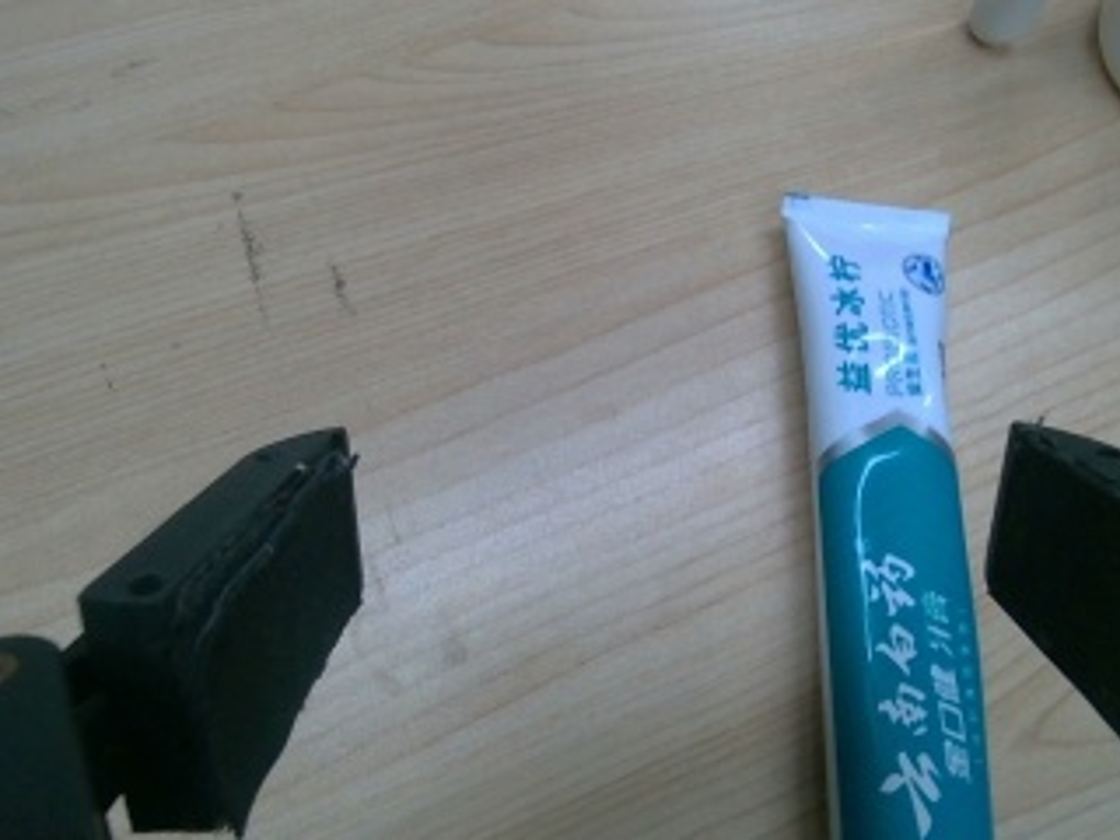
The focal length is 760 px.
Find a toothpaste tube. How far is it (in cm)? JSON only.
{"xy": [901, 663], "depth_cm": 15.4}
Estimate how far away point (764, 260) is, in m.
0.206
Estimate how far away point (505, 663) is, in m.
0.174
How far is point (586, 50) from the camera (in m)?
0.227
